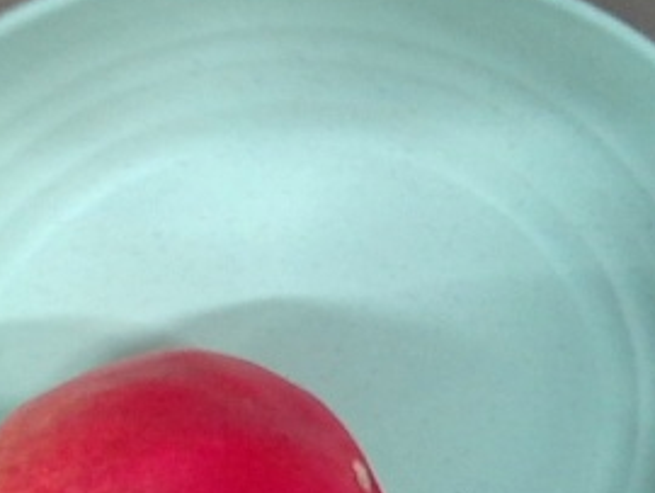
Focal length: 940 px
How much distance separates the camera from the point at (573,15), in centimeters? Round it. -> I'd say 17 cm.
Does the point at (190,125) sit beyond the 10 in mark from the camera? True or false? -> false
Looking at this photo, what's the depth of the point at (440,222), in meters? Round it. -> 0.20 m, roughly.
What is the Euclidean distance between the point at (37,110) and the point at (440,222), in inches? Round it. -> Best guess: 3 in.
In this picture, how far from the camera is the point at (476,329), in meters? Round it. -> 0.21 m.
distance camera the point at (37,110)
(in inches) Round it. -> Close to 7 in.
